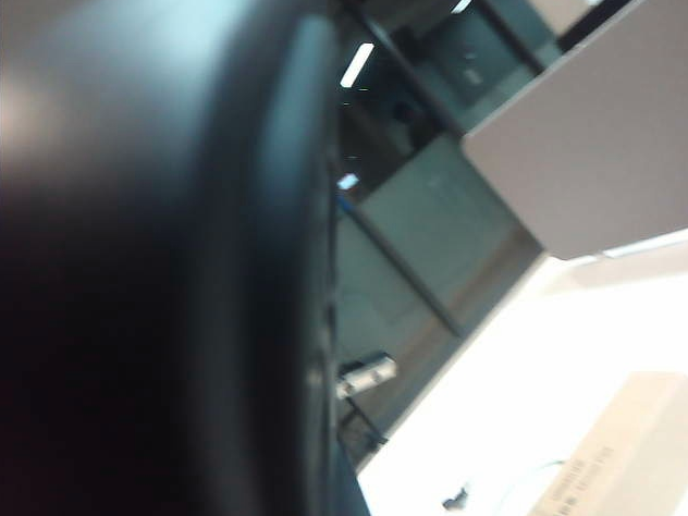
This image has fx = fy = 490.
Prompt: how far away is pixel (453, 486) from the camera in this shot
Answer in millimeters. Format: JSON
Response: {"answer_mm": 681}

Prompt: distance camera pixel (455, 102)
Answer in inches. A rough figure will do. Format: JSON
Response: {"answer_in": 138}

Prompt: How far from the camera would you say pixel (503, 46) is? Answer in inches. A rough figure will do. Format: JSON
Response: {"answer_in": 142}

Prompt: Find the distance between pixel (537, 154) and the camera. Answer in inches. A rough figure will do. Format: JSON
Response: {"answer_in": 33}

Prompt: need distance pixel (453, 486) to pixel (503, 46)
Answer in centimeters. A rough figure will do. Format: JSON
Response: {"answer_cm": 362}

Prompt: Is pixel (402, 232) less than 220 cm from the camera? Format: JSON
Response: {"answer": false}

